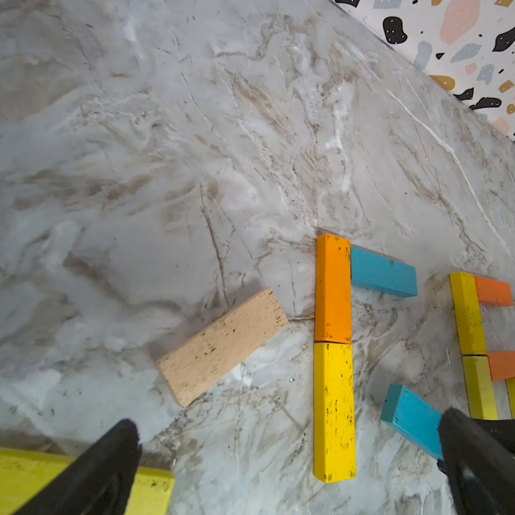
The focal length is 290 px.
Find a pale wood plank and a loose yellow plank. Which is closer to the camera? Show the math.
Pale wood plank: at (223, 345), depth ≈ 18.8 cm
Loose yellow plank: at (4, 477), depth ≈ 12.9 cm
Depths: 12.9 < 18.8
Closer: loose yellow plank
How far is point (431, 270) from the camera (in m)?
0.343
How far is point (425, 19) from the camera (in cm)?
41.8
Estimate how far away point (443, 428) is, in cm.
9.2
